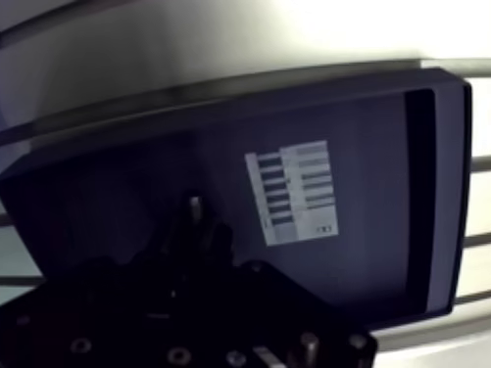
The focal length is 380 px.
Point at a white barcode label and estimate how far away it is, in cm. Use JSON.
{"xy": [289, 171], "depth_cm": 16.5}
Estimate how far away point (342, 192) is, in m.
0.17
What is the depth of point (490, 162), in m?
0.17
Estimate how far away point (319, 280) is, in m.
0.20
